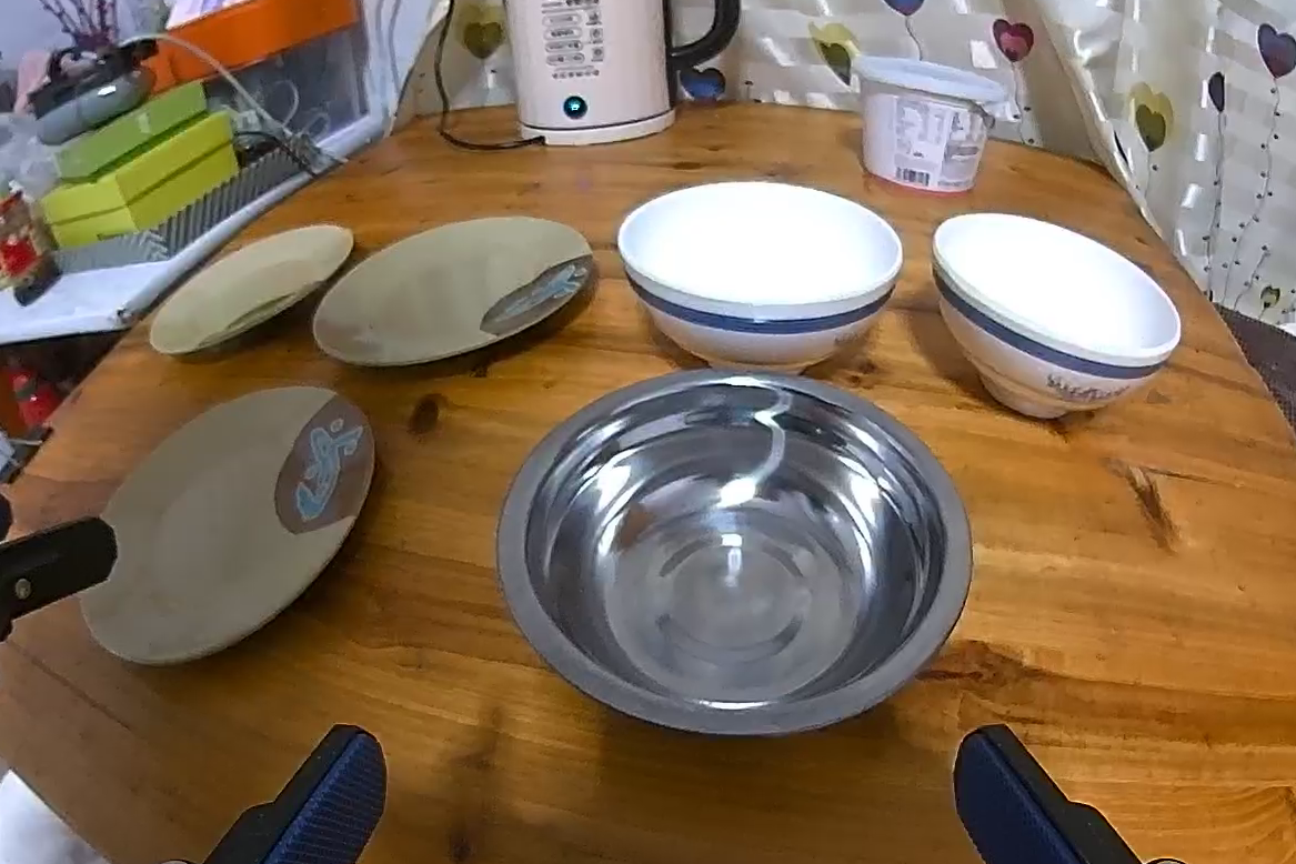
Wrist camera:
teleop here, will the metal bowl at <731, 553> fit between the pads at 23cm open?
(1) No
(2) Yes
(2) Yes
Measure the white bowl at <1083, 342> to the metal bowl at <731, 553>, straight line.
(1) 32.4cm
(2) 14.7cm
(2) 14.7cm
